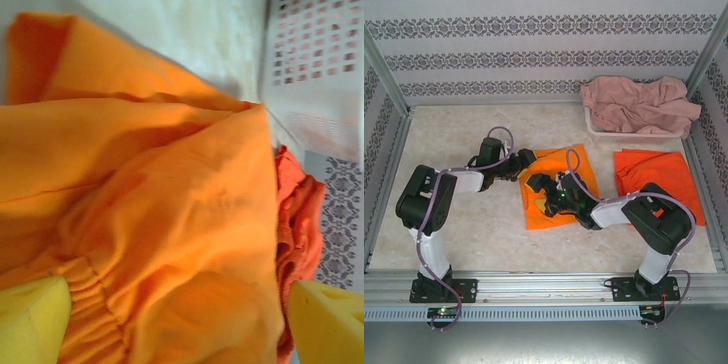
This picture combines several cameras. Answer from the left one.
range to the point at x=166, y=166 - 13 cm.
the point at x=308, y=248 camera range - 41 cm.
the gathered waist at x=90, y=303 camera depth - 10 cm.
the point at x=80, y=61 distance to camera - 10 cm.
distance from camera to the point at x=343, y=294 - 8 cm.
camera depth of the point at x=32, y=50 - 10 cm.
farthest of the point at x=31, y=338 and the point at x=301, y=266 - The point at x=301, y=266.
